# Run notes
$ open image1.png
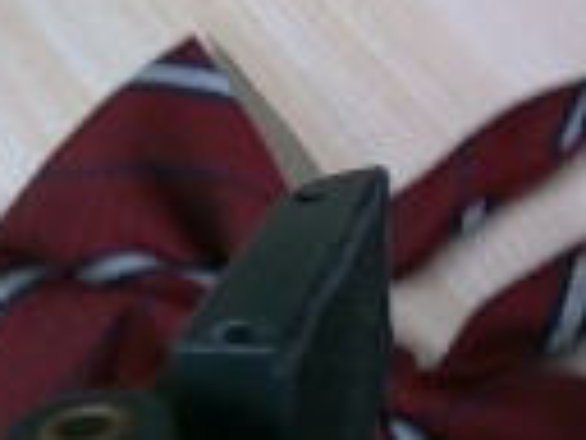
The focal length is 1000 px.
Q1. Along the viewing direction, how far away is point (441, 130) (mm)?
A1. 177

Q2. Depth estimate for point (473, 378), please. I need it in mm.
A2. 153

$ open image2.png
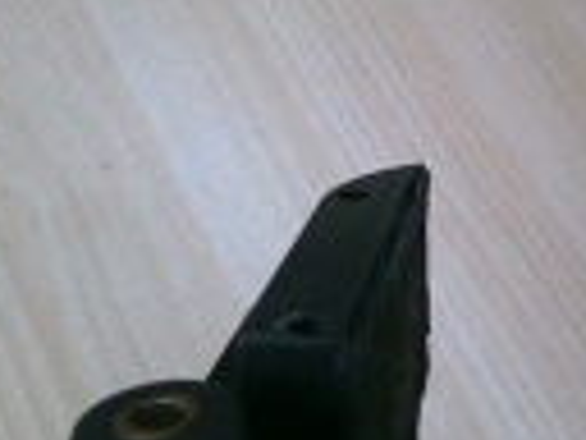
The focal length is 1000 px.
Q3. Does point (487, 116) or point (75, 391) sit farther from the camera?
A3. point (75, 391)

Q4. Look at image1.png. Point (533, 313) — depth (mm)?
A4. 159

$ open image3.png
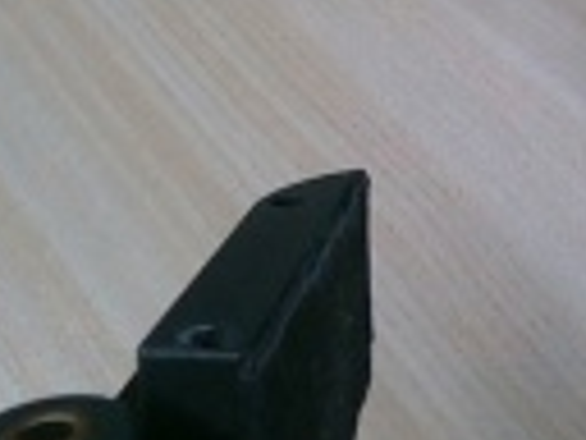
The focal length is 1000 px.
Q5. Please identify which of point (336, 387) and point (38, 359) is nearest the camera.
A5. point (336, 387)

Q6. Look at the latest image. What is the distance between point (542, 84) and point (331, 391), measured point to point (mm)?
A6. 102

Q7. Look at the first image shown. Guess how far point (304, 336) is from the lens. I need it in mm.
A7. 74

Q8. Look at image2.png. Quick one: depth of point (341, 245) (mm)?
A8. 87

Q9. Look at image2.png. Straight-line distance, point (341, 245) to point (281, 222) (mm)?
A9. 108

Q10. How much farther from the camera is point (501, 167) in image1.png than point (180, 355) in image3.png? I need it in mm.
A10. 98

